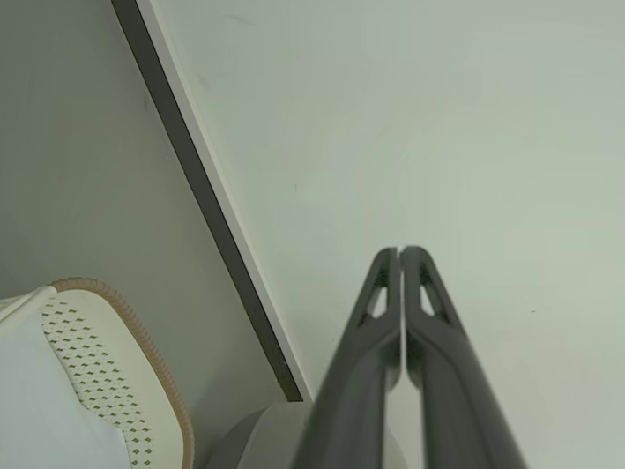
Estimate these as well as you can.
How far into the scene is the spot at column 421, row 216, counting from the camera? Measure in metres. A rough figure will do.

Approximately 0.75 m.

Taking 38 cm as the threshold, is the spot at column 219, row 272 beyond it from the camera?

Yes.

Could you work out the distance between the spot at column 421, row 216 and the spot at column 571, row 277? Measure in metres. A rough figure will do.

Approximately 0.31 m.

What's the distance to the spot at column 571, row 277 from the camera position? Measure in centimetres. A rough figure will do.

Approximately 73 cm.

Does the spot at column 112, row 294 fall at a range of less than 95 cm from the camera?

Yes.

